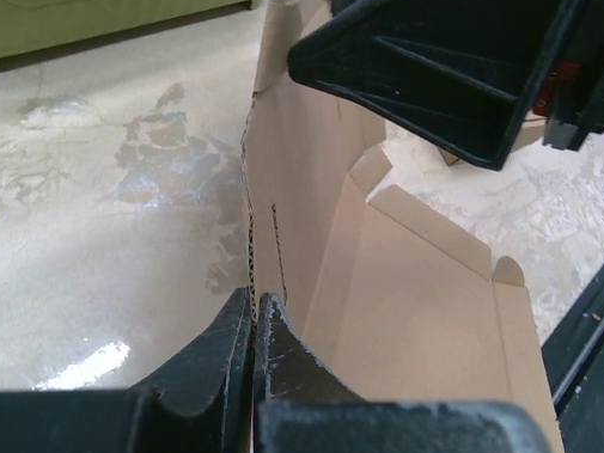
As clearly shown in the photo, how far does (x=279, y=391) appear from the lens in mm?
75

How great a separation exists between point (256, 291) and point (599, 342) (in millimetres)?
418

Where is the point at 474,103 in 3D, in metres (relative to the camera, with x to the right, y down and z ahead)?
(0.052, -0.038, 0.144)

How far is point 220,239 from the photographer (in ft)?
1.03

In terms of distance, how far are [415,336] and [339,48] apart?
0.782ft

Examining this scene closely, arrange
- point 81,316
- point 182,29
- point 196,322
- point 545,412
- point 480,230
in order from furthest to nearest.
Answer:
point 480,230 > point 182,29 > point 545,412 > point 196,322 > point 81,316

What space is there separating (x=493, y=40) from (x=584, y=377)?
0.38 m

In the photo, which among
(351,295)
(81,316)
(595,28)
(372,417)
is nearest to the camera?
(372,417)

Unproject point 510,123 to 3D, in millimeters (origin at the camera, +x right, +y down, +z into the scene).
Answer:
(59, -29, 135)

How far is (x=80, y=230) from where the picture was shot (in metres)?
0.28

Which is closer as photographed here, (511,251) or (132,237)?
(132,237)

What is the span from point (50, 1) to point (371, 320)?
0.28m

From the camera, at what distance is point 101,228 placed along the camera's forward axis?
28.1 centimetres

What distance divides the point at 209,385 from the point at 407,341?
272mm

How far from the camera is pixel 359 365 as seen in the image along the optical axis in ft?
0.98

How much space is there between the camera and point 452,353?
342 millimetres

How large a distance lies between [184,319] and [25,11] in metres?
0.20

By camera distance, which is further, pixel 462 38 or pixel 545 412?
pixel 545 412

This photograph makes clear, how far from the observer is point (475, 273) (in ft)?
1.29

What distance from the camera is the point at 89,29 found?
308mm

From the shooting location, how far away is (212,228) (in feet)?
1.03

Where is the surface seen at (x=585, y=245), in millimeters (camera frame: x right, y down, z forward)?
(294, 20, 492)

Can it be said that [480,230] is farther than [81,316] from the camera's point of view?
Yes
